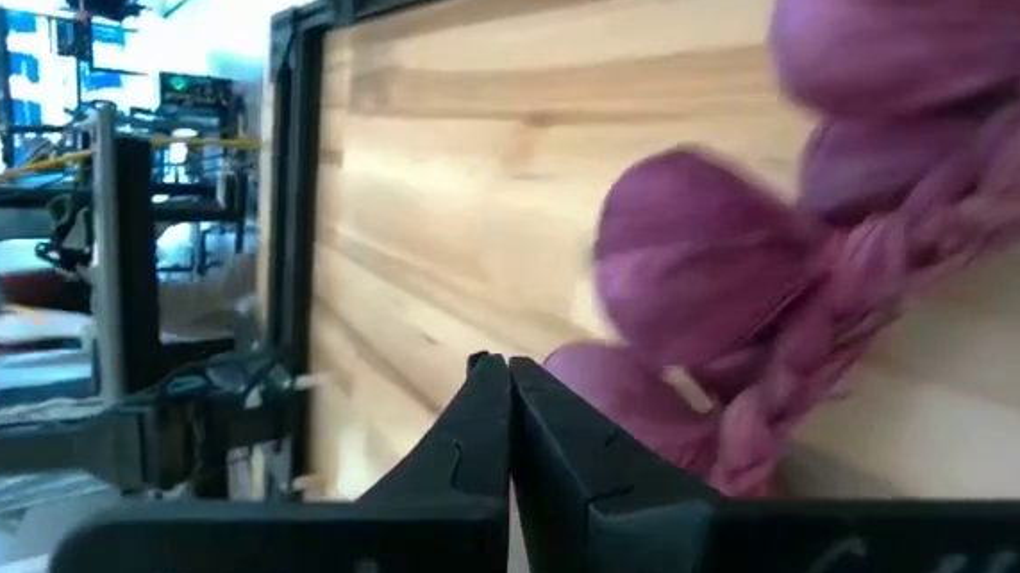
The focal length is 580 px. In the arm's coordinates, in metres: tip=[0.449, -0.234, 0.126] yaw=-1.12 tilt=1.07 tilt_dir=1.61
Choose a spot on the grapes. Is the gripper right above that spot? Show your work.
Grapes: at (697, 259)
Going straight down, the gripper lands at: (697, 360)
Gap right in the image ≈ 0.004 m
Gap up in the image ≈ 0.024 m
Image right, in the arm's axes = (cos(yaw), sin(yaw)) = (cos(-1.12), sin(-1.12)) = (0.436, -0.900)
Image up, in the arm's axes = (-sin(yaw), cos(yaw)) = (0.900, 0.436)
Move = gap right * image right + gap up * image up = 0.004 * (0.436, -0.900) + 0.024 * (0.900, 0.436) = (0.023, 0.007) m
Target = tip + move = (0.449, -0.234) + (0.023, 0.007) = (0.472, -0.227) m
Distance to move = sqrt(0.023^2 + 0.007^2) = 0.024 m
Lined up (within 0.02 m)? 0.024 >= 0.02, so no
